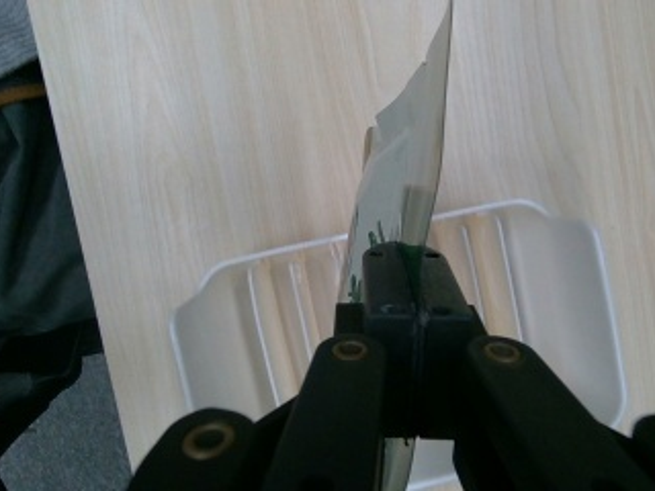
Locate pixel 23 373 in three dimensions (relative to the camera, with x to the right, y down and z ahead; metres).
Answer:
(-0.335, 0.142, 0.511)

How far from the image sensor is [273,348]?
32.8cm

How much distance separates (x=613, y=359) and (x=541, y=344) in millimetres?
80

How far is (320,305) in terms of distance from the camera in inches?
12.80

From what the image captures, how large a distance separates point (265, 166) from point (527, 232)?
0.634 feet

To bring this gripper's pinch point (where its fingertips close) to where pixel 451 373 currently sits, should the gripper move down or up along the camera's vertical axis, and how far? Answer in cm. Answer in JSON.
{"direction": "down", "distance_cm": 1.7}

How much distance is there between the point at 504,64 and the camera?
316 millimetres

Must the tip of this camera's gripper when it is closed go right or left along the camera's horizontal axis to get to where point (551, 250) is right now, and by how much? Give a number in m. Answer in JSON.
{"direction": "right", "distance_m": 0.131}

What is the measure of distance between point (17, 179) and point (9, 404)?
10.19 inches

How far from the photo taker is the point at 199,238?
32.6 centimetres

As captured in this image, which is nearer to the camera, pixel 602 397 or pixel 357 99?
pixel 602 397

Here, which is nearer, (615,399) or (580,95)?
(615,399)

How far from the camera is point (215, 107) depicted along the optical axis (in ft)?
1.05

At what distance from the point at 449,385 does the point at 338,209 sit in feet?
0.82

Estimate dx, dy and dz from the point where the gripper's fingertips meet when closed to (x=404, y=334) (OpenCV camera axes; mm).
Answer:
(-2, 10, -32)

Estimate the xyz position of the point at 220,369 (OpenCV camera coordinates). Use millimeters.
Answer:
(-76, 88, 320)

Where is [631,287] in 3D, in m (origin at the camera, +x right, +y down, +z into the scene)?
(0.235, 0.032, 0.328)

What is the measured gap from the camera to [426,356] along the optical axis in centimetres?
7.9

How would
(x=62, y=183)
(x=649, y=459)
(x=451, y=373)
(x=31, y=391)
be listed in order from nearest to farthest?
(x=649, y=459) → (x=451, y=373) → (x=62, y=183) → (x=31, y=391)

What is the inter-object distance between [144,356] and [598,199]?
35.7 cm

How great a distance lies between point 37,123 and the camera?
0.40 m

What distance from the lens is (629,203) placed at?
0.32 metres

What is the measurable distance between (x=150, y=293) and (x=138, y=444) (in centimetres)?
11.4

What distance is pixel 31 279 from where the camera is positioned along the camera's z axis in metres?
0.41

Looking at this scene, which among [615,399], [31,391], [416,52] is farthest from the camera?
[31,391]

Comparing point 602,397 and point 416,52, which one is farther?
point 416,52

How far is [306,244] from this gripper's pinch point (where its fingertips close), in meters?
0.16
